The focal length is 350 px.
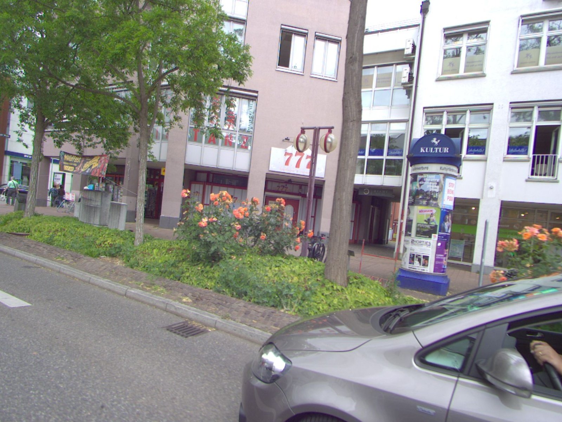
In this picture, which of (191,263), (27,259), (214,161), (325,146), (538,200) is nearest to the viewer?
(191,263)

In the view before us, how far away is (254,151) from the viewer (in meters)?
18.0

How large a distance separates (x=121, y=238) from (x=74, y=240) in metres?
1.17

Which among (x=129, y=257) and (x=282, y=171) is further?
(x=282, y=171)

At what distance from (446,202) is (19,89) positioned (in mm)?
15773

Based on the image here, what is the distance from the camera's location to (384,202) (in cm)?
2710

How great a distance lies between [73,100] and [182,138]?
24.4 ft

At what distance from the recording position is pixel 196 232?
651cm

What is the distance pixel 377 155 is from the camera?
18.0 m

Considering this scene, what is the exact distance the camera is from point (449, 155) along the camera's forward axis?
362 inches

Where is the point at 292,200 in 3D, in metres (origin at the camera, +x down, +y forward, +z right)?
(-0.64, 21.51, 0.71)

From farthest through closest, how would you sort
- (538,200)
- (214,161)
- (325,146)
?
(214,161), (538,200), (325,146)

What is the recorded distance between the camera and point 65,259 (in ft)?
23.7

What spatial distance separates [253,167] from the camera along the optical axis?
18.0 m

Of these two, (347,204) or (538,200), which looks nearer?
(347,204)

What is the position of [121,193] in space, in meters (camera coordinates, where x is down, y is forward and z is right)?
(-1.05, 21.80, -10.12)

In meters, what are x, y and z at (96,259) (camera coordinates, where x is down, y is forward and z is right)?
(1.01, 7.50, -4.04)

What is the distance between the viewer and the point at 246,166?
18.0m

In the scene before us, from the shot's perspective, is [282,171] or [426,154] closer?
[426,154]

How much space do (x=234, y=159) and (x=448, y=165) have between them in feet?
36.2

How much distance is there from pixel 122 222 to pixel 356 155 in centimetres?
826

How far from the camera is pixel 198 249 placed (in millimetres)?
6300

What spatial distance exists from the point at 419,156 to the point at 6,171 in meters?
50.2
